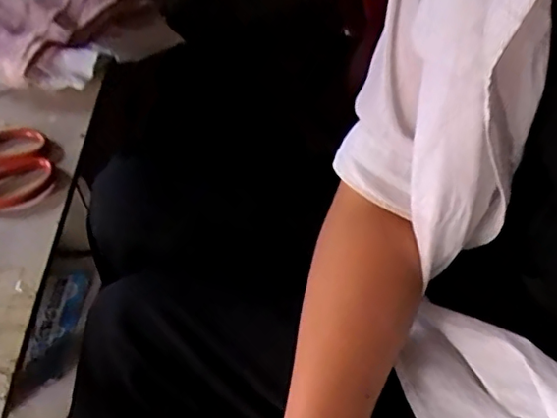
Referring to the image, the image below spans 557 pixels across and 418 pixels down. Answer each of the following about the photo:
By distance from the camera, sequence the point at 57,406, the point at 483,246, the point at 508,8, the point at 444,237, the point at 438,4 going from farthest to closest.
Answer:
the point at 57,406, the point at 483,246, the point at 444,237, the point at 438,4, the point at 508,8

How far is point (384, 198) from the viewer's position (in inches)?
14.04

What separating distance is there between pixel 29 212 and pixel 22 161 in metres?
0.064

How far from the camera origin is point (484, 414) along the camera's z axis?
0.368 m

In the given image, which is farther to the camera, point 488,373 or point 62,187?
point 62,187

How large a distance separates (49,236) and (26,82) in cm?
20.9

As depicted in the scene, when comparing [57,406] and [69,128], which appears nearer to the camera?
[69,128]

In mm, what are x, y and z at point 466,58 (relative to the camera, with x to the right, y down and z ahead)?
(88, -69, 277)

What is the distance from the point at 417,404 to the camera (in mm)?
393

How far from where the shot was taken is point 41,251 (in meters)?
0.501

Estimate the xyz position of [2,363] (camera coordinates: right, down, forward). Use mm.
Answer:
(-220, 123, 426)

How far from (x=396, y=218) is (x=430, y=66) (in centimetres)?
9.7

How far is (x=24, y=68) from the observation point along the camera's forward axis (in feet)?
2.048

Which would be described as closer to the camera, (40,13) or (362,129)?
(362,129)

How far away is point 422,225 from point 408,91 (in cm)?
8.0

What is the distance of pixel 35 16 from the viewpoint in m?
0.658

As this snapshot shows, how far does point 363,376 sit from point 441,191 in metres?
0.125

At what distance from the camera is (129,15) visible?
2.336ft

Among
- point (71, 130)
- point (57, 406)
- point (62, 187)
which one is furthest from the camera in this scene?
point (57, 406)

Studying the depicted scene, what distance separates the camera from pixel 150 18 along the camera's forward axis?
0.742 m

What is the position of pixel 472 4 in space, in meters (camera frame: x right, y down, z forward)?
(0.086, -0.089, 0.266)

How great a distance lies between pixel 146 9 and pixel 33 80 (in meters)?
0.188

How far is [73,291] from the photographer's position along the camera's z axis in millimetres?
856
